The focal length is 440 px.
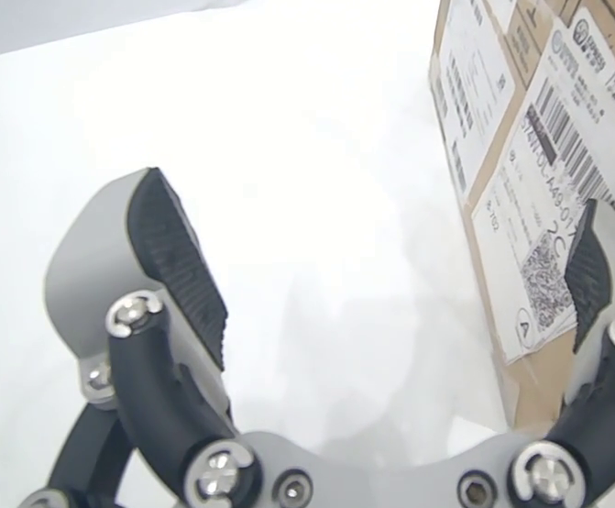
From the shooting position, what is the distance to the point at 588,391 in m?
0.071

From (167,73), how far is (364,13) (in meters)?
0.153

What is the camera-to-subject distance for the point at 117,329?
8.8 centimetres

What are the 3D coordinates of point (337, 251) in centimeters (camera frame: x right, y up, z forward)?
(1.6, 0.1, 23.4)

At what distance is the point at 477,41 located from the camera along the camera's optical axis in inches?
6.72

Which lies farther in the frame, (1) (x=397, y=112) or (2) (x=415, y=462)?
(1) (x=397, y=112)

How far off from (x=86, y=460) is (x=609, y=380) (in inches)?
3.64

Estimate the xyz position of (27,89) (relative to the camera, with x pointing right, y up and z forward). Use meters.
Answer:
(-0.182, 0.107, 0.298)

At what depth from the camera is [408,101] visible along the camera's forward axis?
0.276 m

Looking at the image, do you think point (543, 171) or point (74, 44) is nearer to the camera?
point (543, 171)

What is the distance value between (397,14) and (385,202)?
17.5 cm

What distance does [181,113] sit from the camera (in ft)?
0.926

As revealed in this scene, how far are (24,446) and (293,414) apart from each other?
11.1 centimetres

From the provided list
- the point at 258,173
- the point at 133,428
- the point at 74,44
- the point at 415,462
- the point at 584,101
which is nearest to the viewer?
the point at 133,428

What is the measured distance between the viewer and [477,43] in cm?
17.1

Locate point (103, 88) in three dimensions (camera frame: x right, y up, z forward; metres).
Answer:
(-0.134, 0.108, 0.295)

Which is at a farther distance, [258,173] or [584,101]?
[258,173]

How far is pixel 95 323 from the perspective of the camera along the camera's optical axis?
9.6cm

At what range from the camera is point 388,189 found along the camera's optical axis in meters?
0.248

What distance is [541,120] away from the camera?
0.425 ft

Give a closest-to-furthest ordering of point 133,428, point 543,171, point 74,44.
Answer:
point 133,428, point 543,171, point 74,44

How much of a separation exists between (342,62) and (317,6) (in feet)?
0.220

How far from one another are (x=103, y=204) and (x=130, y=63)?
0.246 metres
